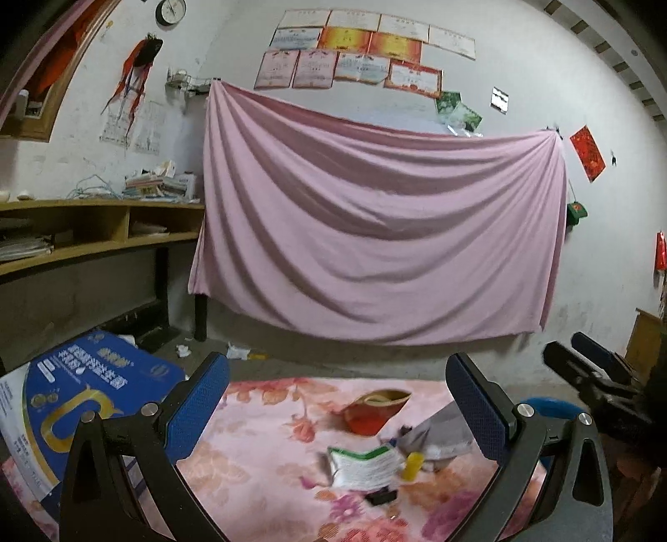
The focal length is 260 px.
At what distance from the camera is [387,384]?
368 mm

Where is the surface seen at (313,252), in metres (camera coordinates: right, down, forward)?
(-0.087, -0.120, 1.063)

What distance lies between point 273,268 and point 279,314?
20.0cm

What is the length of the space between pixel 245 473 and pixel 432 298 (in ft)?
3.409

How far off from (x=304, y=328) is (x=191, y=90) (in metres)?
1.420

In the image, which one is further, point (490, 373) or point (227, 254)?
point (490, 373)

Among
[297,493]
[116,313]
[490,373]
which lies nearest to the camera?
[297,493]

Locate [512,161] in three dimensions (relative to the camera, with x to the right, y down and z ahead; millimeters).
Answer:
(878, -590, 939)

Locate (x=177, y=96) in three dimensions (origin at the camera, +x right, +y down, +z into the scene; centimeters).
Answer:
(-84.5, -99.5, 91.1)

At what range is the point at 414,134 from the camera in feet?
3.124

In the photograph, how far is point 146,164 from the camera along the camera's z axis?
2.960 ft

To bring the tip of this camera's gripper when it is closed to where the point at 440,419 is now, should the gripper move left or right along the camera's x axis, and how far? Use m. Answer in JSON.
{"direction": "right", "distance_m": 0.112}

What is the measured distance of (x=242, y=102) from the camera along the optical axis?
93.5 centimetres

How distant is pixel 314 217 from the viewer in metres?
1.057

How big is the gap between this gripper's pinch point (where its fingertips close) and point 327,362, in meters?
1.182

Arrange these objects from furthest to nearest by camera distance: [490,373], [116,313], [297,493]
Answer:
[490,373]
[116,313]
[297,493]

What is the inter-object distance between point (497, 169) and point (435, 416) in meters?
1.193

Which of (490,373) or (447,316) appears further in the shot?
(490,373)

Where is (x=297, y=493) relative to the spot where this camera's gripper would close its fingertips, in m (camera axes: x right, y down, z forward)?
(-0.030, 0.138, 0.023)

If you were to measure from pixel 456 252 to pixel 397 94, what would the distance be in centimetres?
80.2

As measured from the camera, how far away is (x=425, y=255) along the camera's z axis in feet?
3.466

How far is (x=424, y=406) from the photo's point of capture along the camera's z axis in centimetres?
32.0

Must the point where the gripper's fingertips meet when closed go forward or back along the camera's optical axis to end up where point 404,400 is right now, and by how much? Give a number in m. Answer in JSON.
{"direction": "forward", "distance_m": 0.107}

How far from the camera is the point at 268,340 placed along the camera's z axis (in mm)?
1247

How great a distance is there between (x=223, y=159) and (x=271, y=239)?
0.439m

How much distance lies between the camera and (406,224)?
103.3 cm
